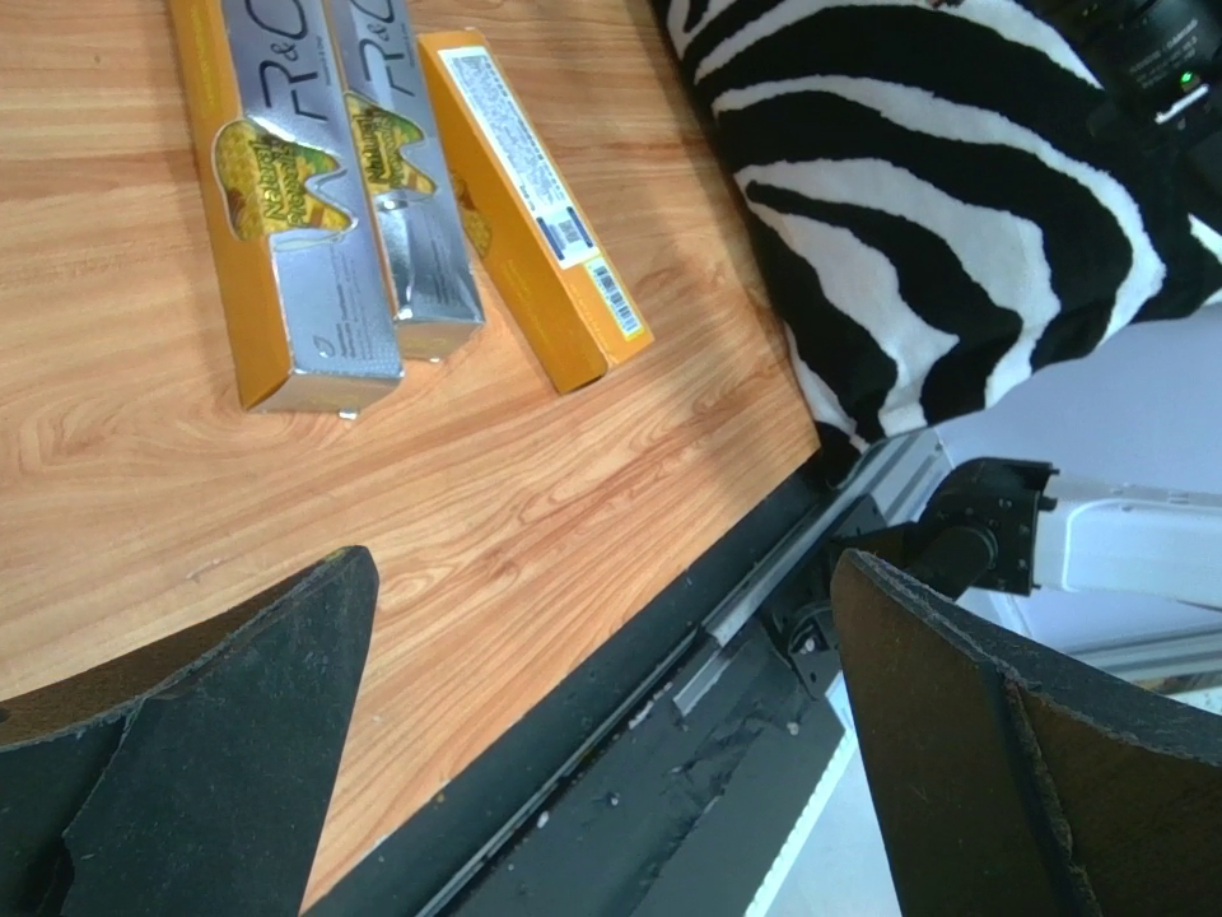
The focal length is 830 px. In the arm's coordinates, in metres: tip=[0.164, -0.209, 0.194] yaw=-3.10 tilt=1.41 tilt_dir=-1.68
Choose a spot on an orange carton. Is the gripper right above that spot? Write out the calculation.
Orange carton: at (530, 233)
Going straight down, the gripper lands at: (210, 711)
Gap right in the image ≈ 0.086 m
Gap up in the image ≈ 0.236 m
Image right, in the arm's axes = (cos(yaw), sin(yaw)) = (cos(-3.10), sin(-3.10)) = (-0.999, -0.042)
Image up, in the arm's axes = (-sin(yaw), cos(yaw)) = (0.042, -0.999)
Move = gap right × image right + gap up × image up = 0.086 × (-0.999, -0.042) + 0.236 × (0.042, -0.999) = (-0.076, -0.239) m
Target = tip + move = (0.164, -0.209) + (-0.076, -0.239) = (0.088, -0.448) m
Distance to move = √((-0.076)² + (-0.239)²) = 0.251 m
Lined up (within 0.02 m)? 0.251 ≥ 0.02, so no
